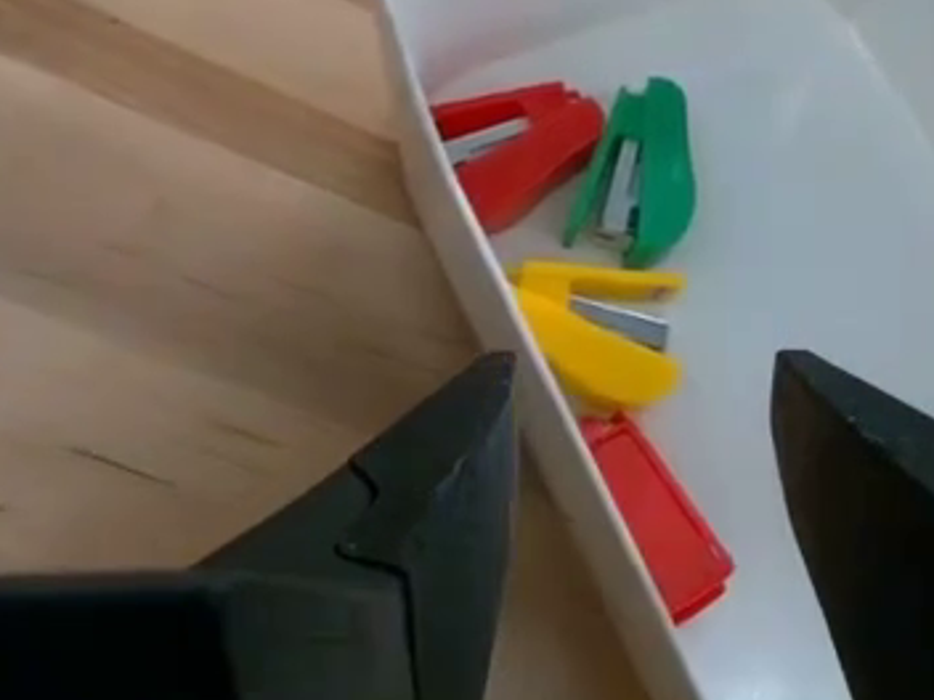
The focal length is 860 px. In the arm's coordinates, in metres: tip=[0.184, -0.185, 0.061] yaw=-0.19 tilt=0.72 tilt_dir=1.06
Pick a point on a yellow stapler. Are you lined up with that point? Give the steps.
Yellow stapler: at (603, 340)
Going straight down, the gripper lands at: (526, 434)
Offset right in the image ≈ 0.010 m
Offset up in the image ≈ 0.016 m
Image right, in the arm's axes = (cos(yaw), sin(yaw)) = (cos(-0.19), sin(-0.19)) = (0.982, -0.189)
Image up, in the arm's axes = (-sin(yaw), cos(yaw)) = (0.189, 0.982)
Move = offset right × image right + offset up × image up = 0.010 × (0.982, -0.189) + 0.016 × (0.189, 0.982) = (0.013, 0.014) m
Goal = tip + move = (0.184, -0.185) + (0.013, 0.014) = (0.197, -0.171) m
Distance to move = √(0.013² + 0.014²) = 0.019 m
Lined up (within 0.02 m)? 0.019 < 0.02, so yes
